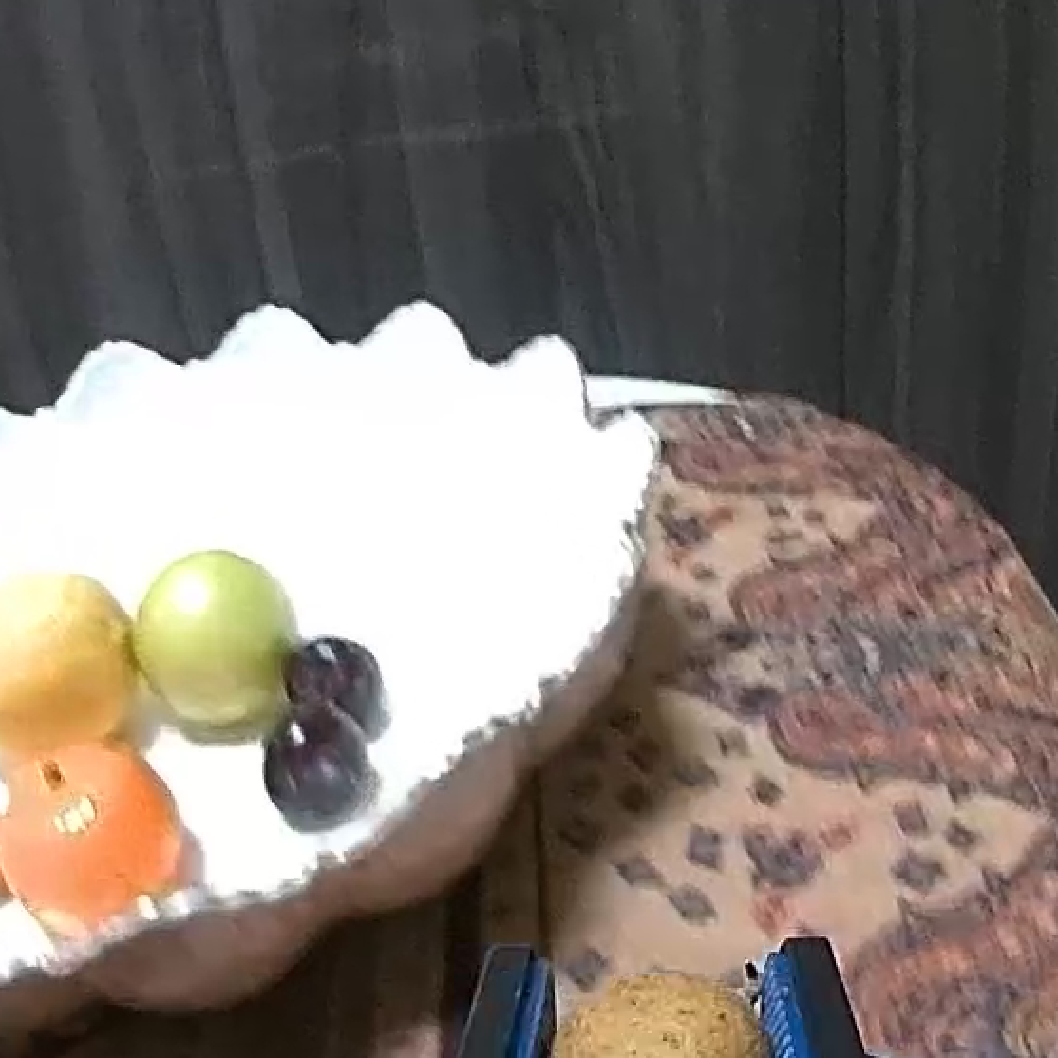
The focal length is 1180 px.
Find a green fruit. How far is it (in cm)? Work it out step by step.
Location: (215, 641)
Endpoints: (214, 551), (214, 741)
Size in pixels = 741 - 551 = 190 px
True size ≈ 5.1 cm
Depth = focal length * true size / size in pixels = 1180 * 5.1 / 190 = 31.7 cm
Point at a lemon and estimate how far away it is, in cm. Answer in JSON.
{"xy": [40, 665], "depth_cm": 27.6}
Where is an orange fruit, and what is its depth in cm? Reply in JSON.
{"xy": [92, 831], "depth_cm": 24.0}
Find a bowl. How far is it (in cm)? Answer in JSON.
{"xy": [563, 485], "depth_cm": 32.4}
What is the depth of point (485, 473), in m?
0.354
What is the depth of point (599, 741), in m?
0.308
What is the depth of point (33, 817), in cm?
24.1
